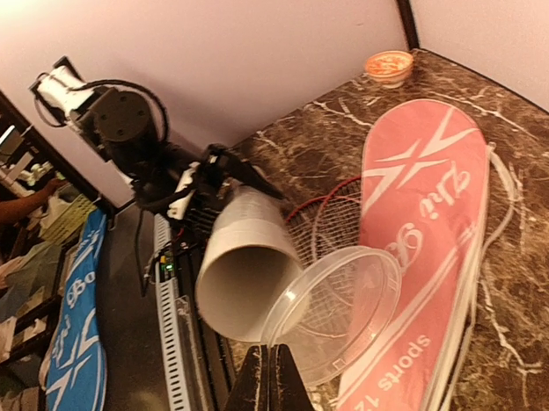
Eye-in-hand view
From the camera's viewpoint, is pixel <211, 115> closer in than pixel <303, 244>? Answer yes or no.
no

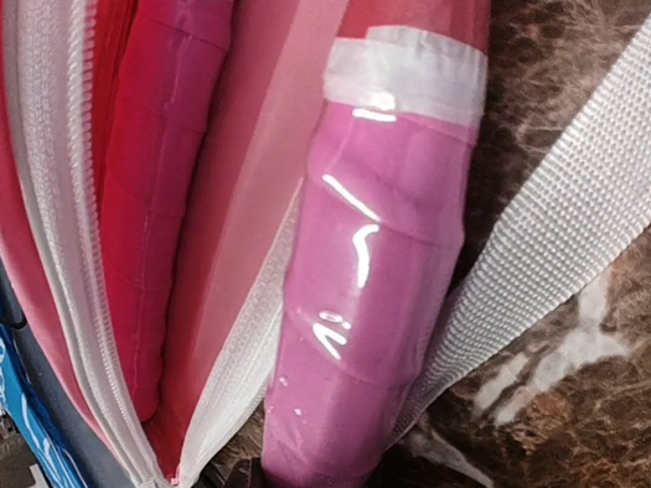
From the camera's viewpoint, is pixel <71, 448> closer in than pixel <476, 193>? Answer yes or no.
no

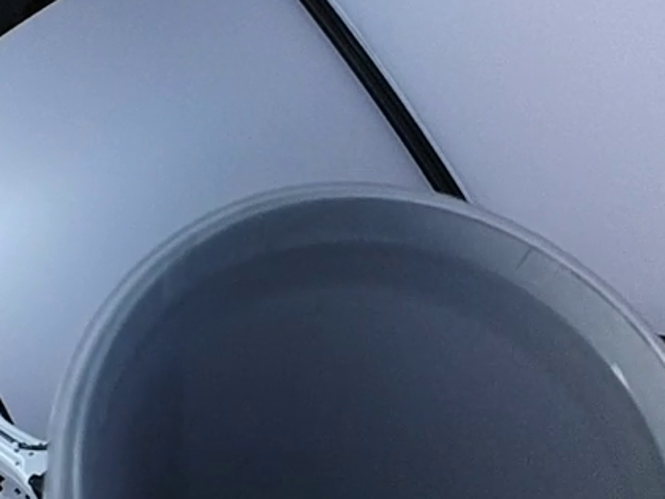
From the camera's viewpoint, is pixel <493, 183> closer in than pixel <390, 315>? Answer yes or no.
no

